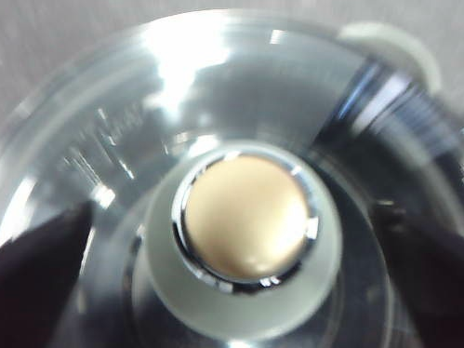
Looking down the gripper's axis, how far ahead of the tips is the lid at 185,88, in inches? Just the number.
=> 4.2
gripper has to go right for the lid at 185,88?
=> no
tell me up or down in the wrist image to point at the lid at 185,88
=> up
